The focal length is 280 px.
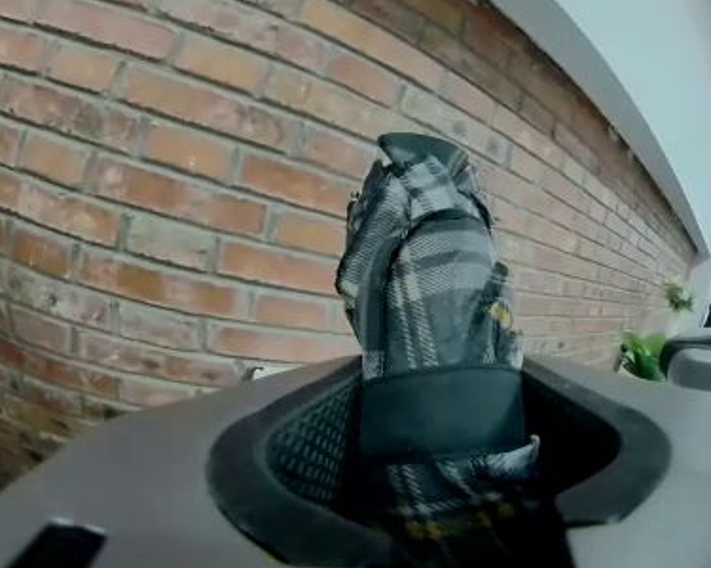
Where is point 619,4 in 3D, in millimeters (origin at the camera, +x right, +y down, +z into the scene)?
(541, -602, 255)

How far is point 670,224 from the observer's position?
968 millimetres

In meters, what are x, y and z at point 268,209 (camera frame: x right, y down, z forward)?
(-0.126, -0.102, 0.405)

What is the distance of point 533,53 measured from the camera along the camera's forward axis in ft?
1.34

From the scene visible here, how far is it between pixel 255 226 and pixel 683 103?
1372mm

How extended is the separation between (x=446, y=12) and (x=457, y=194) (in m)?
0.51

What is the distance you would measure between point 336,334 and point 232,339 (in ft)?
0.55

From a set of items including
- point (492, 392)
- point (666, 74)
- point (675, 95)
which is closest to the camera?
point (492, 392)

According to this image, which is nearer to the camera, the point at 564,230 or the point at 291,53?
the point at 291,53

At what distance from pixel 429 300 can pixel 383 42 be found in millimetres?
453

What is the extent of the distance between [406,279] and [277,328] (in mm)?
410

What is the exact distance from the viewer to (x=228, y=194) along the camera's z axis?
1.262ft

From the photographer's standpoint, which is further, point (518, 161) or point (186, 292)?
point (518, 161)

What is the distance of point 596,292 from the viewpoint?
78.5 cm

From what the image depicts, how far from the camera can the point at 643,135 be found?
464 millimetres

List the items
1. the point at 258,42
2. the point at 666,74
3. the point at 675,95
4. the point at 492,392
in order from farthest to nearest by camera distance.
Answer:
the point at 675,95 > the point at 666,74 > the point at 258,42 > the point at 492,392

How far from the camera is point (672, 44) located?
333 millimetres

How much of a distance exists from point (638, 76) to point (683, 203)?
925 millimetres

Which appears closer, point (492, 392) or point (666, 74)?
point (492, 392)

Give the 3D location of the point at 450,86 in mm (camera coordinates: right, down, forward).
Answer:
(150, -343, 399)

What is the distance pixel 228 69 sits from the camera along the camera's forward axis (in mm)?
321

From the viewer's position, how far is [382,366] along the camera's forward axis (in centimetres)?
10.6

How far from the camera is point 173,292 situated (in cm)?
41.5
